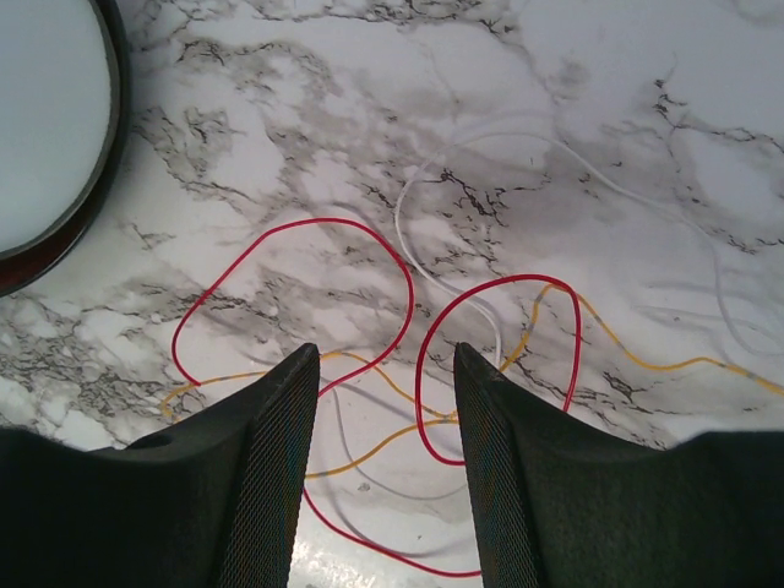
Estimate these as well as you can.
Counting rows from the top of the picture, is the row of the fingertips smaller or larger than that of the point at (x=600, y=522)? Smaller.
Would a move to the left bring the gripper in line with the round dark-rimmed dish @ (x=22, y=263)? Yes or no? Yes.
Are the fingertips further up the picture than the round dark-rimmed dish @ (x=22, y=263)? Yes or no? No.
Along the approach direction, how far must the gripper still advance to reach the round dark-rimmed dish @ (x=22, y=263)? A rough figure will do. Roughly 3 inches.
